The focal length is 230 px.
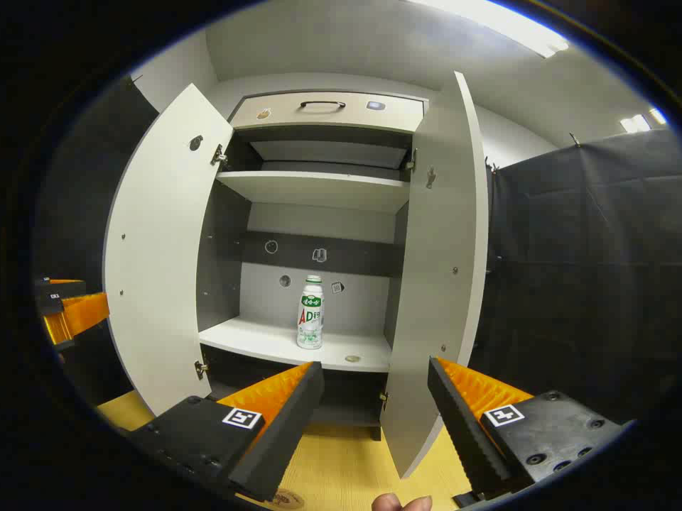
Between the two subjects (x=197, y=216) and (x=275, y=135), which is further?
(x=275, y=135)

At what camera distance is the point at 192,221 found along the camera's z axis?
15.94 inches

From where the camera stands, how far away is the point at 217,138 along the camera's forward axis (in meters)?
0.397

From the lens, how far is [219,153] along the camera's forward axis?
0.424 meters

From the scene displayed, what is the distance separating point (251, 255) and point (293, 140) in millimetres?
422

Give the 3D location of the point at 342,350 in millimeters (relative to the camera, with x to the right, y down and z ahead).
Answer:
(-3, 269, 522)

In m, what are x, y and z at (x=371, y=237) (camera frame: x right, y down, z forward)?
(0.101, -0.068, 0.740)

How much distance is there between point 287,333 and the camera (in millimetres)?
604

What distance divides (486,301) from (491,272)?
0.185 m

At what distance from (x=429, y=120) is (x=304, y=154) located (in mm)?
443

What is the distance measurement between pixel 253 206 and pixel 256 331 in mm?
452

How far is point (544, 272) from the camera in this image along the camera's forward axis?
71.7 cm

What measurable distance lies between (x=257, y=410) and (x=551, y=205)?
1.233 meters

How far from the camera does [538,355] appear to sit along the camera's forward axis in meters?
0.632

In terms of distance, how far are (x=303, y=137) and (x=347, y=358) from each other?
0.641 meters

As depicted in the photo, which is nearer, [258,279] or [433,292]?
[433,292]

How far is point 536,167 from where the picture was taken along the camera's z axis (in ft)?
2.557

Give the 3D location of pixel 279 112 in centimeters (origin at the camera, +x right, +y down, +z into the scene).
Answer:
(-17.1, -40.9, 45.7)

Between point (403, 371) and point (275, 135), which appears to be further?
point (275, 135)

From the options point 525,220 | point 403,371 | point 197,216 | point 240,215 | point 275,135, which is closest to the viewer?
point 403,371

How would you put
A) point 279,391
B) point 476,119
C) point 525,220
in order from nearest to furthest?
1. point 279,391
2. point 476,119
3. point 525,220

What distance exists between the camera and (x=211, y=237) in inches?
19.48

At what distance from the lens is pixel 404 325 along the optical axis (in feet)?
1.217
